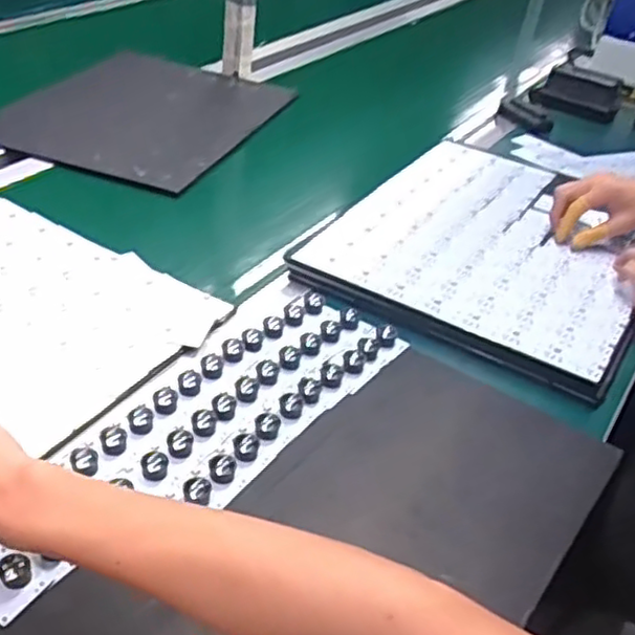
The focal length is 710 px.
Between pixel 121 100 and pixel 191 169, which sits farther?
pixel 121 100

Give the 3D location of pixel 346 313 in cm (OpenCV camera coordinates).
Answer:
(2.8, 0.0, 76.0)

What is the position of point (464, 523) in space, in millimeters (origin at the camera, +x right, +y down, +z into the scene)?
(119, 169, 572)

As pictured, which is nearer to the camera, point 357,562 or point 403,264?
point 357,562

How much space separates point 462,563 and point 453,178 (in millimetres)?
639

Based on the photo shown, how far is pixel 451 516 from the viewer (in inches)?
22.71

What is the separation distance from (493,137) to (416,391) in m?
0.855

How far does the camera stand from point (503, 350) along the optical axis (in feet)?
2.441

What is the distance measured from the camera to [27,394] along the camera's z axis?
0.603 meters

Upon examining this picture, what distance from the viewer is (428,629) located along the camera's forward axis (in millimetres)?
298

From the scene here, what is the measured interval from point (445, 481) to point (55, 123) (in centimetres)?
85.7

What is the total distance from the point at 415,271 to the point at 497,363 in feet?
0.507

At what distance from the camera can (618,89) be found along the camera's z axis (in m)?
1.483

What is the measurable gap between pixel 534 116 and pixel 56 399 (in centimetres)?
105.5

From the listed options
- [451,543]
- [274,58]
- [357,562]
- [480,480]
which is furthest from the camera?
[274,58]

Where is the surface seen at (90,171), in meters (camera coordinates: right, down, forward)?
(-0.311, -0.194, 0.988)

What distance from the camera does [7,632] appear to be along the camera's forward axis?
42.1cm

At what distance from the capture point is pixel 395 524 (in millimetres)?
563

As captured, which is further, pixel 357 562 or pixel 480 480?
pixel 480 480

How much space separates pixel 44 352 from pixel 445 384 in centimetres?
39.1

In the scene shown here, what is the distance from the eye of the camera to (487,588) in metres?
0.520

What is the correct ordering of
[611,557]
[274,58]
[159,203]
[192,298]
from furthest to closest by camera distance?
[274,58] > [159,203] > [611,557] > [192,298]

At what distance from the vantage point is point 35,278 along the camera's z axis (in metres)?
0.771
